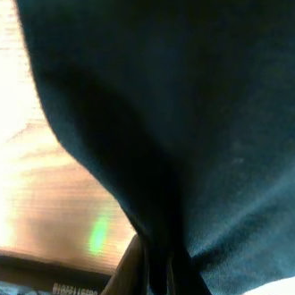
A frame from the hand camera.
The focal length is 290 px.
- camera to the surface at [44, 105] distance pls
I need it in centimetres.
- 12.1 centimetres
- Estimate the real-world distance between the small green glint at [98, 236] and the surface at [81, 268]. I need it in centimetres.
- 9.5 centimetres
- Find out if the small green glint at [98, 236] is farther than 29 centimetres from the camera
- nope
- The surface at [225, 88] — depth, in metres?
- 0.092 metres
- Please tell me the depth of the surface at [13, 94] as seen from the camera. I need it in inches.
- 4.8 inches
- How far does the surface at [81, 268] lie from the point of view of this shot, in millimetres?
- 291 millimetres
